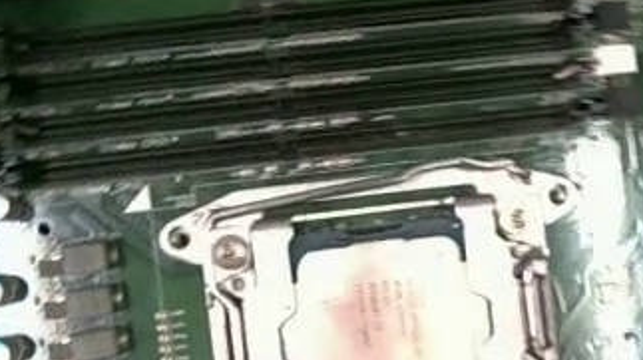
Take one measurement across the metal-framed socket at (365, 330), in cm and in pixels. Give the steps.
Physical size ≈ 8.4 cm
Opposite edges: (213, 348), (553, 308)
Apparent size = √((553 - 213)² + (348 - 308)²) = 342 px
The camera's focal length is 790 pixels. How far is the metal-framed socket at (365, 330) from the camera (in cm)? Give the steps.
Depth = focal length · physical size / apparent size = 790 · 8.4 / 342 = 19.4 cm
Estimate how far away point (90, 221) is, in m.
0.19
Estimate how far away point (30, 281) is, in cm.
19.2
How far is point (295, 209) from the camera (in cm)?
19.3
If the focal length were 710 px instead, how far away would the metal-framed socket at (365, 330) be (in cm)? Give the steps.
Depth = focal length · physical size / apparent size = 710 · 8.4 / 342 = 17.4 cm
